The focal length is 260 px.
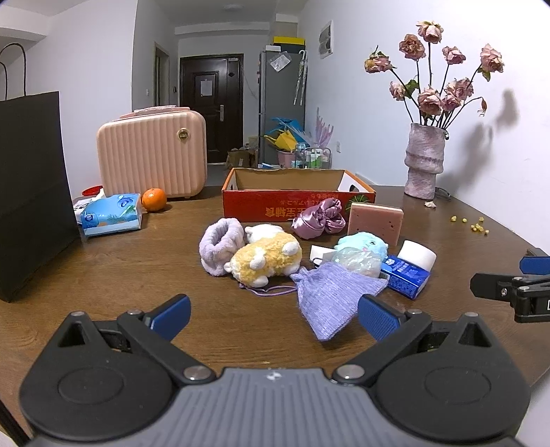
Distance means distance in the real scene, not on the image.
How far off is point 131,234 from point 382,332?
0.523 meters

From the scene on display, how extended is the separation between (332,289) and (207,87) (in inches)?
195.98

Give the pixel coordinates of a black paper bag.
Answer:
(27, 194)

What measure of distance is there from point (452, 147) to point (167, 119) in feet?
3.224

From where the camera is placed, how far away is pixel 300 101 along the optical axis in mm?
3027

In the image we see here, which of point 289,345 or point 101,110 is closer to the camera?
point 289,345

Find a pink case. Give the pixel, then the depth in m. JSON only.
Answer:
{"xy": [152, 155], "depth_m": 0.617}

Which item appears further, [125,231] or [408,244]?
[125,231]

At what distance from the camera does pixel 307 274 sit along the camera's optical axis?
0.340 meters

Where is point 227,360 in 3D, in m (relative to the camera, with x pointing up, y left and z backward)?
(-0.140, 0.049, -0.239)

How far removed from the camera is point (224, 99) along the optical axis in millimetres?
4459

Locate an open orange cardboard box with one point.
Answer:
[297,204]

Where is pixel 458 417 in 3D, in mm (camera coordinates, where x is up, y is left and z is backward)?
(-41, -39, -33)

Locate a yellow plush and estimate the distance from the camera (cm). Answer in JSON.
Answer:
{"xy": [264, 259], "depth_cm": 34.0}

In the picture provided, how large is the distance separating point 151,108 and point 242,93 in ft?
14.341

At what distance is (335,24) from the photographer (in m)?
1.770

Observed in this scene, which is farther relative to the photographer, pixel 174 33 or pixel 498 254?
pixel 174 33

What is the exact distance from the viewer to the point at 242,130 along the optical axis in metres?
4.767

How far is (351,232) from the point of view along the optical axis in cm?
47.8

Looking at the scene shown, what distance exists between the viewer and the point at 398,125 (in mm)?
1212

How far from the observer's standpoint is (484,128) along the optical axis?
0.634 m

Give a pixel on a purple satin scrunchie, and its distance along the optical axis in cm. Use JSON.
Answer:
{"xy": [317, 218], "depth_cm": 46.8}

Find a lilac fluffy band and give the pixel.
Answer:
(220, 243)
